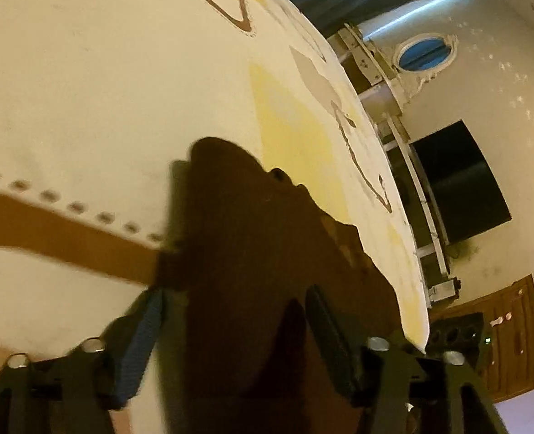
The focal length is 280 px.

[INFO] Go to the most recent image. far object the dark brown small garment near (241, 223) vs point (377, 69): Point (377, 69).
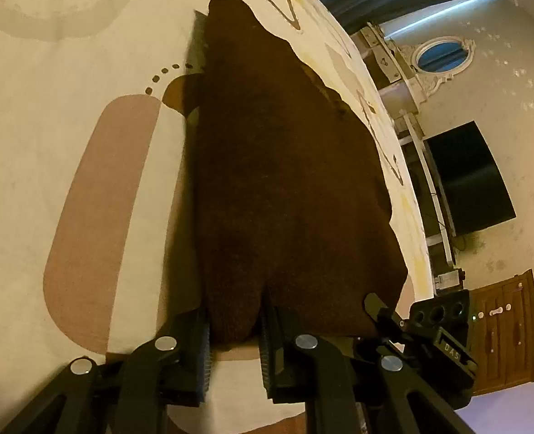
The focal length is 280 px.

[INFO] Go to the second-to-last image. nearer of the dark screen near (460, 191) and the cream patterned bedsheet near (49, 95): The cream patterned bedsheet.
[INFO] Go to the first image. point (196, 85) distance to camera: 0.184 m.
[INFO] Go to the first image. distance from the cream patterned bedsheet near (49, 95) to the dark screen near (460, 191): 1.980 m.
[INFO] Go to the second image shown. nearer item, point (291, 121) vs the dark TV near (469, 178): Point (291, 121).
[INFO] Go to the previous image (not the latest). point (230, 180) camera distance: 0.134 m.
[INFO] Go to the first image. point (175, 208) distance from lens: 0.129 m.
